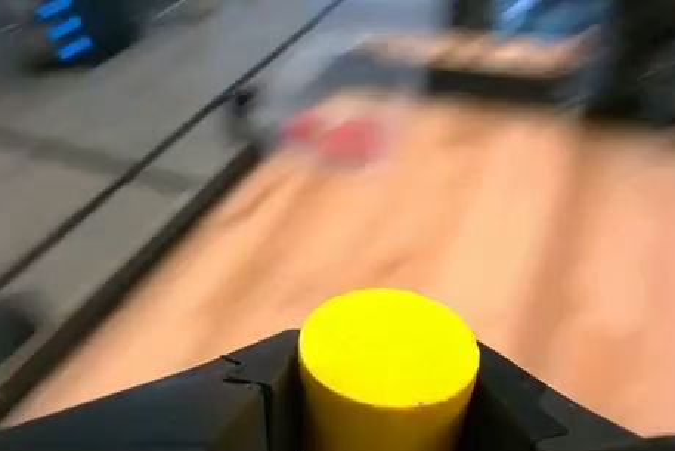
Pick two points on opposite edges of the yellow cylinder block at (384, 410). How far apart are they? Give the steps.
Actual span ≈ 2.8 cm
Edge pixels: (305, 409), (466, 412)
Span in pixels = sqrt((466 - 305)^2 + (412 - 409)^2) = 161 px
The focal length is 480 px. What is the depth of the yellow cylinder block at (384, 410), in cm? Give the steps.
Depth = focal length * actual span / span in pixels = 480 * 2.8 / 161 = 8.3 cm
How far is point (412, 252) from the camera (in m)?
0.439
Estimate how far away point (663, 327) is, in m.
0.355
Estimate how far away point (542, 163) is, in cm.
50.5
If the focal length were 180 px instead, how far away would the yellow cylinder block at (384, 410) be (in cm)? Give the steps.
Depth = focal length * actual span / span in pixels = 180 * 2.8 / 161 = 3.1 cm
